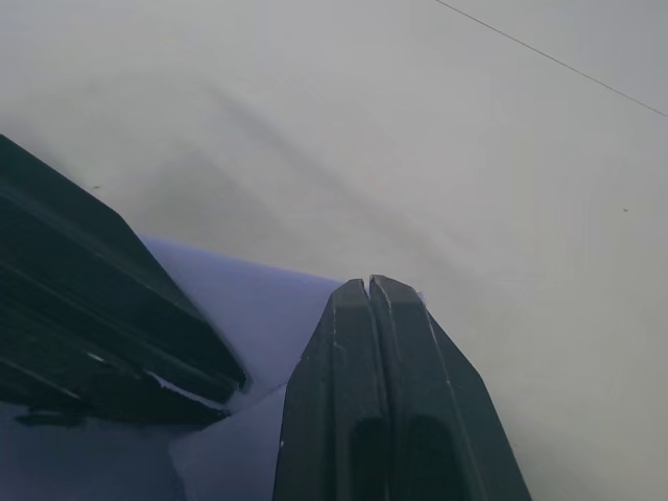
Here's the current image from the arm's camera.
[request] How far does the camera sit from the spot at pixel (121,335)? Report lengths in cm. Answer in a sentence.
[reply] The spot at pixel (121,335) is at a depth of 7 centimeters.
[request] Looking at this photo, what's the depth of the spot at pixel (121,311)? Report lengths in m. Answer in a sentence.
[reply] The range from the camera to the spot at pixel (121,311) is 0.07 meters.
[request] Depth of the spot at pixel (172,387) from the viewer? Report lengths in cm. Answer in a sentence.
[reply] The depth of the spot at pixel (172,387) is 7 centimeters.
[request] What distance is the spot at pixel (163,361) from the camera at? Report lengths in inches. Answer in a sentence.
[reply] The depth of the spot at pixel (163,361) is 3 inches.
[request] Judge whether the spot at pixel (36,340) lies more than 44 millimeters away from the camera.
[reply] Yes.
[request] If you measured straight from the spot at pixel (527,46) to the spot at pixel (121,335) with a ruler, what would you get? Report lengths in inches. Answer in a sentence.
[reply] The vector from the spot at pixel (527,46) to the spot at pixel (121,335) has a length of 9 inches.
